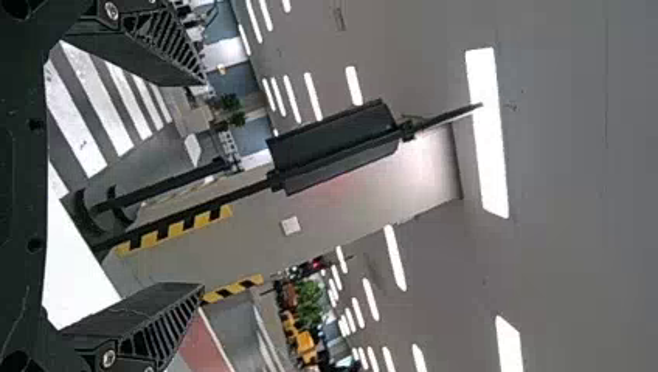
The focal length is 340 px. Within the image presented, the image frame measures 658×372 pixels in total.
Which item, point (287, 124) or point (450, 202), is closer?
point (450, 202)

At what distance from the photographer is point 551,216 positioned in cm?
210.7

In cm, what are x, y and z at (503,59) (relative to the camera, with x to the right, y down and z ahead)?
(106.5, -76.7, 203.8)

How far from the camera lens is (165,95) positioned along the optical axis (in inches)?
243.71

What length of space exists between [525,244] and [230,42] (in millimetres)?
12169

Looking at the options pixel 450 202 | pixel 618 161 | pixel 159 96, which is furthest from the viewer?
pixel 159 96

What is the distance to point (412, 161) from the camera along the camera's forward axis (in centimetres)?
279.1

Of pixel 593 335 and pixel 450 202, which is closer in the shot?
pixel 593 335

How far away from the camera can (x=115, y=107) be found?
10.790 feet

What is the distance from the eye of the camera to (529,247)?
239.4 centimetres

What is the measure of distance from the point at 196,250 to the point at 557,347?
2759mm

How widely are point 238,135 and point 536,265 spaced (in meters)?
11.377

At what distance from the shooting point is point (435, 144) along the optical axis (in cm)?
281.7

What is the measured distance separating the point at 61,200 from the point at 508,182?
2.828 m

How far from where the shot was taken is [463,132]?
8.788 feet

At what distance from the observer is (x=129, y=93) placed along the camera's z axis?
3946 millimetres

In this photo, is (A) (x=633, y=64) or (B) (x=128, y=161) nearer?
(A) (x=633, y=64)

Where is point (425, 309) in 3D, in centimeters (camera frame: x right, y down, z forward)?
(134.8, 174.4, 467.1)

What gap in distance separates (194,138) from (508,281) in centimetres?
707.0

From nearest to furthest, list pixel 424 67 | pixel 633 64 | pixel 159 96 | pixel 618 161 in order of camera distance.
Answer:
pixel 633 64 → pixel 618 161 → pixel 424 67 → pixel 159 96

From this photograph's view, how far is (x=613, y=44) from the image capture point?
57.28 inches

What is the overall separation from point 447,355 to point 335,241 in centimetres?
298.3

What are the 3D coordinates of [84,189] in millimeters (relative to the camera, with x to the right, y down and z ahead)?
(-1546, 33, 2103)
